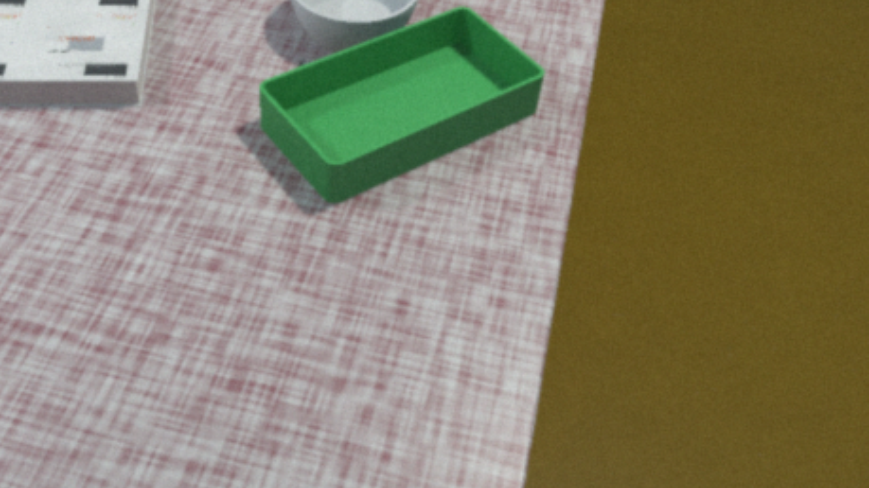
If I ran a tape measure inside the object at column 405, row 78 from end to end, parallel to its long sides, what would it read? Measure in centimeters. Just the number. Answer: 20.4
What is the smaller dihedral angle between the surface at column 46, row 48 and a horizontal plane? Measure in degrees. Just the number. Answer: 0
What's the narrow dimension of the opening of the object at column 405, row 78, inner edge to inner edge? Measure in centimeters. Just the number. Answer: 10.4
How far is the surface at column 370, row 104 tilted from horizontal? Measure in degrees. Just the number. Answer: 0
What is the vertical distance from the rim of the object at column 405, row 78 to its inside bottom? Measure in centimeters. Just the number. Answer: 3.7
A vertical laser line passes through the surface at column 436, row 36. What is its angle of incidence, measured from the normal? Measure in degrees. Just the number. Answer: 90
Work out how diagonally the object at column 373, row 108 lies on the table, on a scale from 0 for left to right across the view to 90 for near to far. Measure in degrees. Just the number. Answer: 37
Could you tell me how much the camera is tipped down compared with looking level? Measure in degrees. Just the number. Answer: 48
